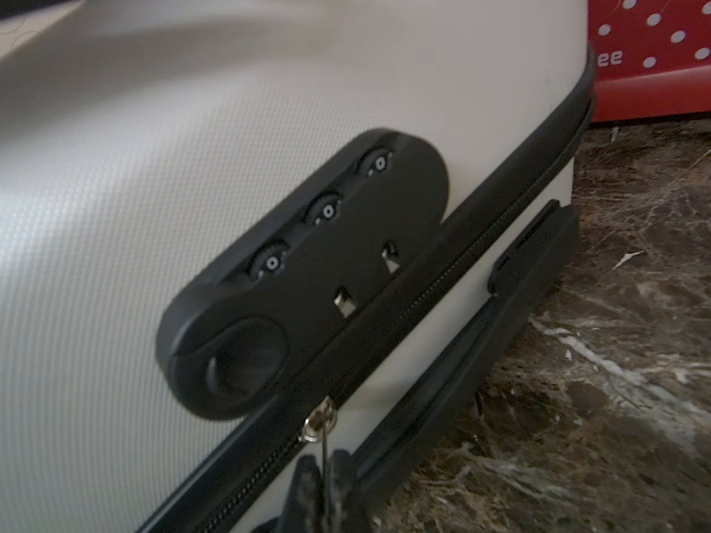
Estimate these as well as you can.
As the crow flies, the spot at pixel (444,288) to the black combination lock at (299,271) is 5.6 centimeters.
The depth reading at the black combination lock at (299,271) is 8.1 centimeters.
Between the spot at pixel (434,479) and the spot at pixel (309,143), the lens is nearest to the spot at pixel (309,143).
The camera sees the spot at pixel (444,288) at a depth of 12.1 centimeters.
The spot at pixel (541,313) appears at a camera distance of 22.9 centimeters.
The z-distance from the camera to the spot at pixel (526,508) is 17.6 centimeters.
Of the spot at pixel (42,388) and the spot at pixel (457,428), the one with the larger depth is the spot at pixel (457,428).
